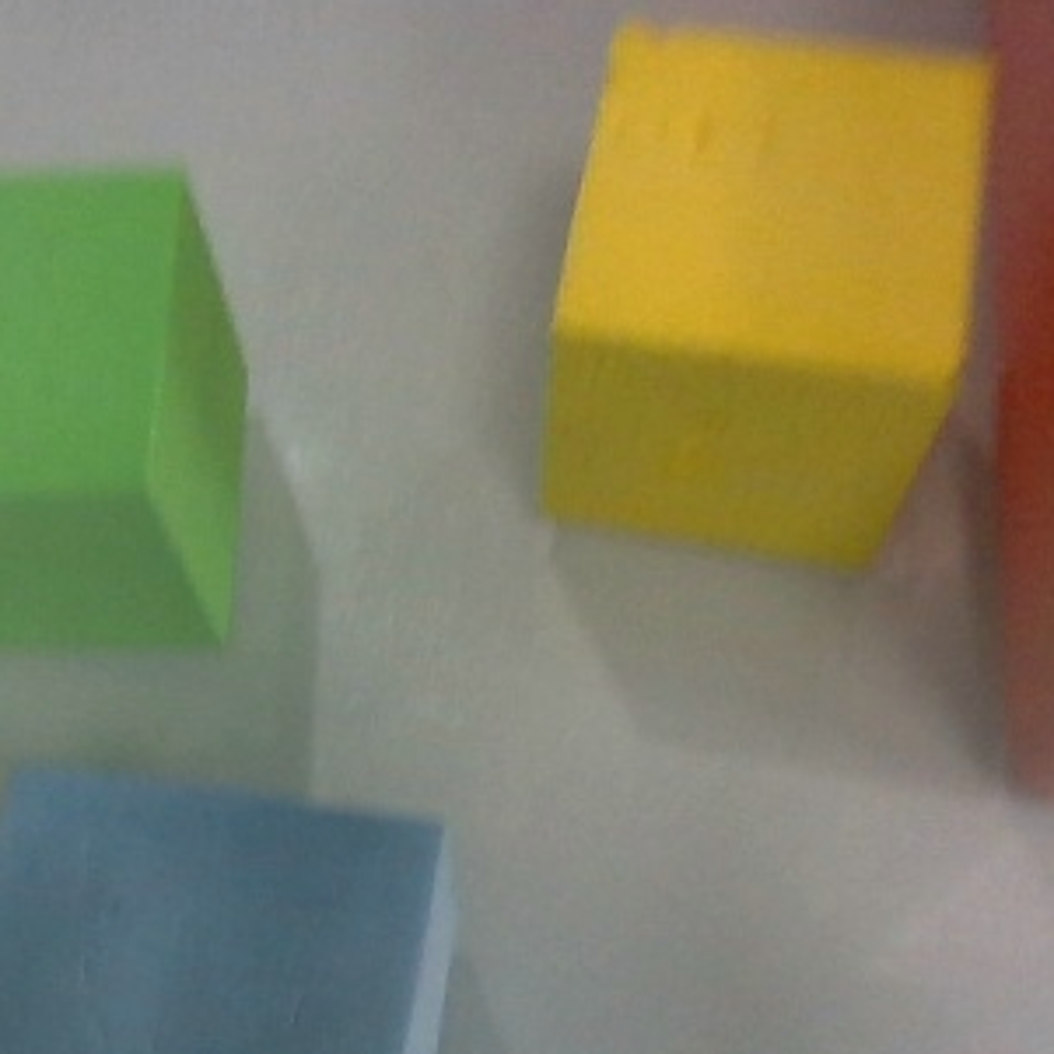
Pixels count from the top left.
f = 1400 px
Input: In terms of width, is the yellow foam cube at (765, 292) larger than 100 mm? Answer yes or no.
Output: No.
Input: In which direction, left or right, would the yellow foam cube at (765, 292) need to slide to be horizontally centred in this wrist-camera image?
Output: Left.
